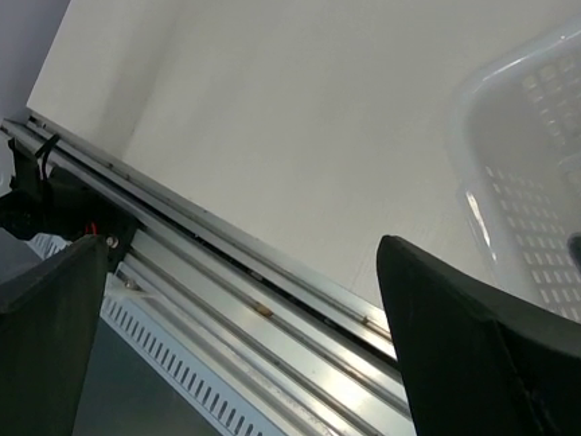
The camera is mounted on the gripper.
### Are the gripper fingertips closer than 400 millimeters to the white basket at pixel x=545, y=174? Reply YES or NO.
YES

